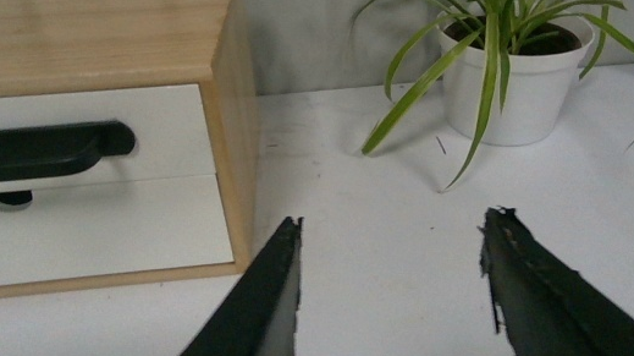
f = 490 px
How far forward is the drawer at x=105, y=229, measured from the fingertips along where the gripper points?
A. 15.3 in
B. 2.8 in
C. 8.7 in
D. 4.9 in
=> C.
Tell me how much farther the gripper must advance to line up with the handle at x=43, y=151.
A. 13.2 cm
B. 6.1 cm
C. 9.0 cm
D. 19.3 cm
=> D.
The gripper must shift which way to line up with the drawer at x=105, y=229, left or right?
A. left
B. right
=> A.
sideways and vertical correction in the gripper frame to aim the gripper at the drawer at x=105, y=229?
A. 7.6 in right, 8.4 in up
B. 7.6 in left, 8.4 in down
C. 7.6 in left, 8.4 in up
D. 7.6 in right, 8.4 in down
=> B.
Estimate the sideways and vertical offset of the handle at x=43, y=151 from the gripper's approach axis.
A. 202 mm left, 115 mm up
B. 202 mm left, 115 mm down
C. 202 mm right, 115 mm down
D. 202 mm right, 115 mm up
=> B.
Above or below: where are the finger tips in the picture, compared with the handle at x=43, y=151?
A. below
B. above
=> A.
